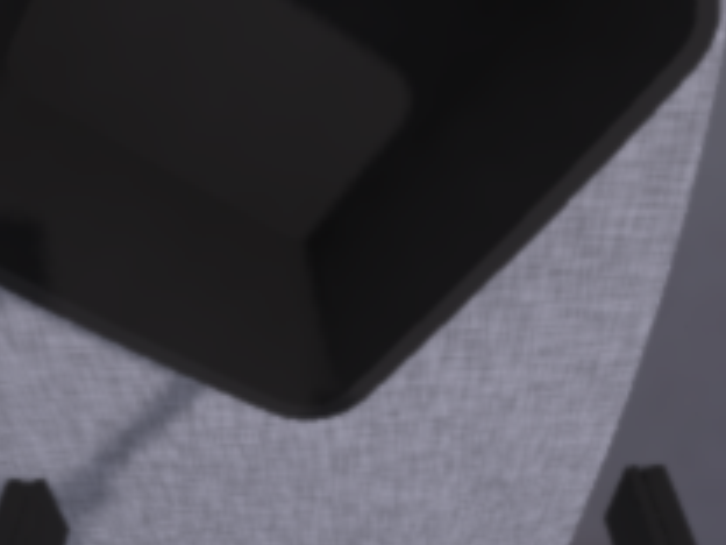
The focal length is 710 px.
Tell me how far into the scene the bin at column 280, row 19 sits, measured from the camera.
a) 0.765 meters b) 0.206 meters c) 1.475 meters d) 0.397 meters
b
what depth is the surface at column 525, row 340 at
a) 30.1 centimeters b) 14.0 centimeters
a
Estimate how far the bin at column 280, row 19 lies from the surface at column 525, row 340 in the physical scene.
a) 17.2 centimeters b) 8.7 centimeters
a
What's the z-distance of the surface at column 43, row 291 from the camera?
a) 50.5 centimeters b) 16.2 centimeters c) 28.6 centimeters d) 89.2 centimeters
b
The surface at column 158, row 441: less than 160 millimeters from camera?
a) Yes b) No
b
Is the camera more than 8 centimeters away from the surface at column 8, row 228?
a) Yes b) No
a
